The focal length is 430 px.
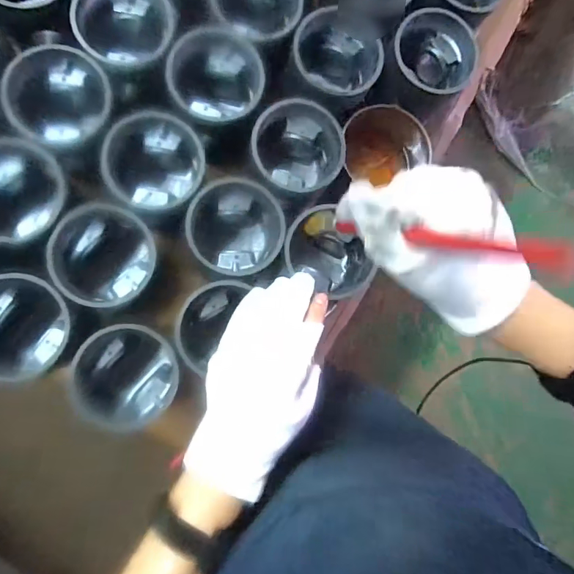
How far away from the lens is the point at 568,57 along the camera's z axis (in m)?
1.464

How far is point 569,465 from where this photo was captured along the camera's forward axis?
1.835 meters

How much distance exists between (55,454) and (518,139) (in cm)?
178.7

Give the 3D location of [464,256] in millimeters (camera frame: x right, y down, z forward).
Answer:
(106, -18, 265)

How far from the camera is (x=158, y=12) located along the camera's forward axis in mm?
437

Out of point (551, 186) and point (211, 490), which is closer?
point (211, 490)

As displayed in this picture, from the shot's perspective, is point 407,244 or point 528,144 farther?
point 528,144

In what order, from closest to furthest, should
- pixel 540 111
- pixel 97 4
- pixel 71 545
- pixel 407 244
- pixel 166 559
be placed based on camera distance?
pixel 407 244
pixel 166 559
pixel 97 4
pixel 71 545
pixel 540 111

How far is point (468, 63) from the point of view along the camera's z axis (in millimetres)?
475

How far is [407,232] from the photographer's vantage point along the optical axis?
10.72 inches

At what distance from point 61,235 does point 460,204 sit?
0.329 meters

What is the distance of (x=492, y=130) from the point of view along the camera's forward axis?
5.106ft

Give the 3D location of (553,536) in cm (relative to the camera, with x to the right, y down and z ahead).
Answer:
(112.5, 106.0, 187.8)

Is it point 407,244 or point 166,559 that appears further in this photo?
point 166,559

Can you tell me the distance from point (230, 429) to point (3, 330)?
229 millimetres

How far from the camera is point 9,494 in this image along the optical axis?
108.0 centimetres

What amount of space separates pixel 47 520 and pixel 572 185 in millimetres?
2017

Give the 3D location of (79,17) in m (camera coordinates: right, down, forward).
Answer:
(-0.193, -0.249, 0.398)

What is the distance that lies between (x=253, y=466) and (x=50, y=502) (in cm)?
103.9

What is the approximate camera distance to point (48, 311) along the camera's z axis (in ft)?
1.351

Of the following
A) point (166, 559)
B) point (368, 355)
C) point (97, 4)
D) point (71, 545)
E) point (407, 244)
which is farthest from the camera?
point (368, 355)

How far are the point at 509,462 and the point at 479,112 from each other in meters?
1.464

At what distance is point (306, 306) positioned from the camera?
38.5 centimetres
